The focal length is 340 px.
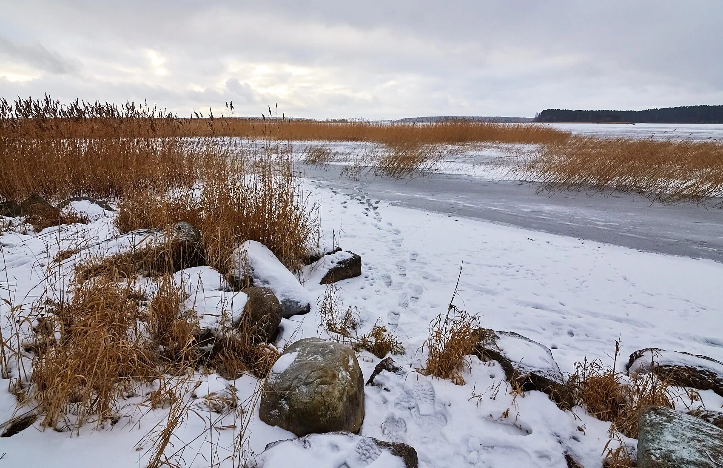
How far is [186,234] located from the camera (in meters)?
3.18

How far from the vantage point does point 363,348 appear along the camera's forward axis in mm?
2629

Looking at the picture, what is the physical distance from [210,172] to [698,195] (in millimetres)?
9627

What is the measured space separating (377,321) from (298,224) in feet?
5.27

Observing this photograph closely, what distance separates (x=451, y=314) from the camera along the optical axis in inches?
129

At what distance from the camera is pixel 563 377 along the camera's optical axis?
88.1 inches

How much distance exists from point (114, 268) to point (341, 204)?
184 inches

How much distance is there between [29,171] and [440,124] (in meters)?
16.7

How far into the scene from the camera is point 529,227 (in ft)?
18.7

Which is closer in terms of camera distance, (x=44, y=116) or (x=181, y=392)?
(x=181, y=392)

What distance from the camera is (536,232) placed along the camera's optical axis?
17.9 feet

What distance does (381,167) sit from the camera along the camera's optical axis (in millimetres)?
10586

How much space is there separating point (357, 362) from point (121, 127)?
6.88 m

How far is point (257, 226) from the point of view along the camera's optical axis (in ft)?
12.6

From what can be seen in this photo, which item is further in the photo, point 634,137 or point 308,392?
point 634,137

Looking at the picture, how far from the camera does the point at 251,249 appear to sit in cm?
328

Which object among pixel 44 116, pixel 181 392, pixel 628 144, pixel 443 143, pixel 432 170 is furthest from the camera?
pixel 443 143

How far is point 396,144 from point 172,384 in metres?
14.0

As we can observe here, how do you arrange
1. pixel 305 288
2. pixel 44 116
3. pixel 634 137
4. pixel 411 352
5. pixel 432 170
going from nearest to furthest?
pixel 411 352
pixel 305 288
pixel 44 116
pixel 432 170
pixel 634 137

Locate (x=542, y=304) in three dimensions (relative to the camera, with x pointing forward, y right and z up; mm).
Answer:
(3410, 1812, -705)

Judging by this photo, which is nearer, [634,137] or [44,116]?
[44,116]

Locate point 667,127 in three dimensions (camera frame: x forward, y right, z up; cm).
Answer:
(3938, 3542, 1231)

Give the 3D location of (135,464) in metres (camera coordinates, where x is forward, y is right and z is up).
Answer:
(1.38, -0.92, -0.93)
